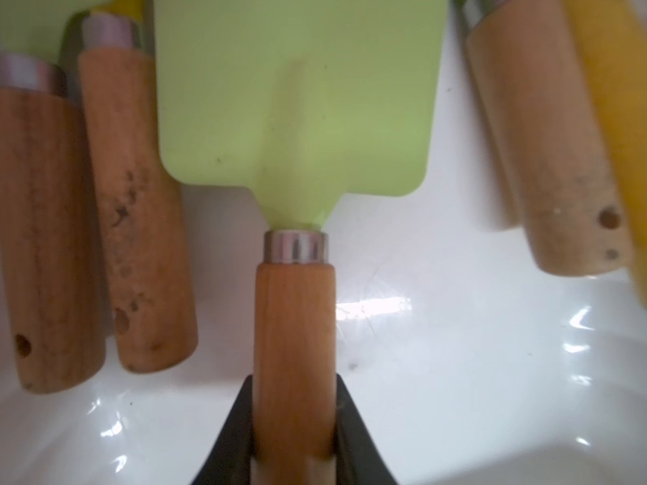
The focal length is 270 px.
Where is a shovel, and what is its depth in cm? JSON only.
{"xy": [297, 88], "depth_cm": 7.4}
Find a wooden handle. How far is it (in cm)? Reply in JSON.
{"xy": [33, 123], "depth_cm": 7.2}
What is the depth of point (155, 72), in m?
0.076
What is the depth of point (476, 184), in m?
0.100
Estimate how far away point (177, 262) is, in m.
0.077
